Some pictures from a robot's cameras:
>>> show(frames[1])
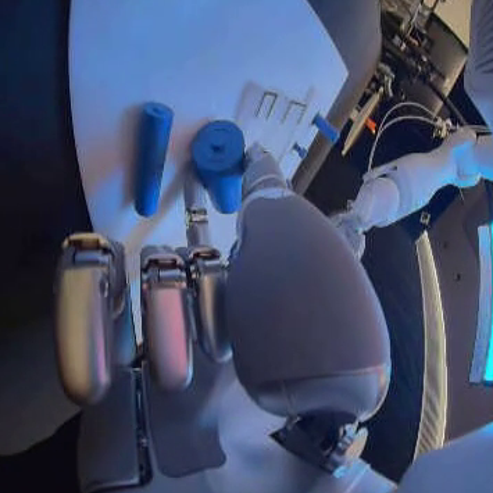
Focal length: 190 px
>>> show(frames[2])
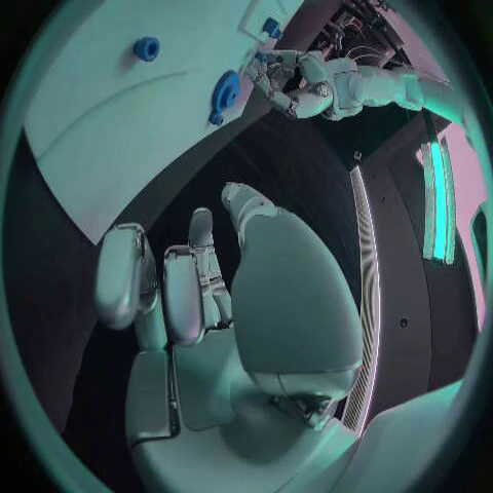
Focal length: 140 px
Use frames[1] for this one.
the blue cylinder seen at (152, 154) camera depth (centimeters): 7.6
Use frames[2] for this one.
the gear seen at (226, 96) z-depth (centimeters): 16.6
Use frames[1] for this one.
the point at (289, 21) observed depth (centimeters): 9.3
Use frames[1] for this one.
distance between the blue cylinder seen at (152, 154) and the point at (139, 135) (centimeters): 1.3
